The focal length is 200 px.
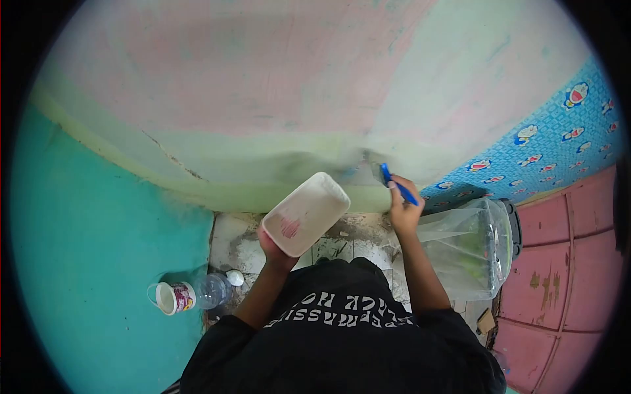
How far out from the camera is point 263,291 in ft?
1.402

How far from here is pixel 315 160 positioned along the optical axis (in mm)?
632

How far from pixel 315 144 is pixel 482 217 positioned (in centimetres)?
66.1

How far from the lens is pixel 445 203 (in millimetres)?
1148

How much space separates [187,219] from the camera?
101.8cm

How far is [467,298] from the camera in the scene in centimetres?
64.1

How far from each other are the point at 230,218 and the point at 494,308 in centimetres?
278.3

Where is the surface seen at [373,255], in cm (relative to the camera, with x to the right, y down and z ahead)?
(40.3, 38.1, 145.8)

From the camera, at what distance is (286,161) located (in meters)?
0.634

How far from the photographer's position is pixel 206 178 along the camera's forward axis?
745 mm

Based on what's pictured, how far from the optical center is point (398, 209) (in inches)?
16.29

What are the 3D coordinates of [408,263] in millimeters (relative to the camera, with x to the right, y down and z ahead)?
(199, 134, 410)

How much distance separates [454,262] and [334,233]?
2.919 ft

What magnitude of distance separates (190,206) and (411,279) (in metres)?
1.159

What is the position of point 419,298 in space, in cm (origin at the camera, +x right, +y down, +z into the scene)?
(21.3, 20.1, 36.2)

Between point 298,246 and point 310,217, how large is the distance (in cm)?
7.6

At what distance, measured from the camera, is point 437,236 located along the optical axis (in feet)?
2.651

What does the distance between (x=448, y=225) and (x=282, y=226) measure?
0.682 metres
